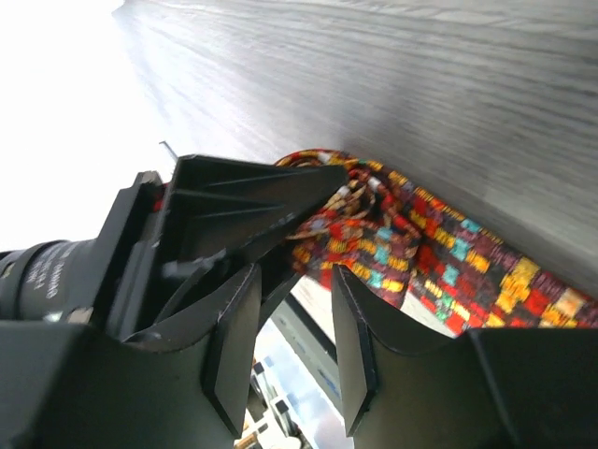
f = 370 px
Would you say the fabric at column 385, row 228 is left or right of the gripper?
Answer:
right
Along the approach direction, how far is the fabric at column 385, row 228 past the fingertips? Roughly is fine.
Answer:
15mm
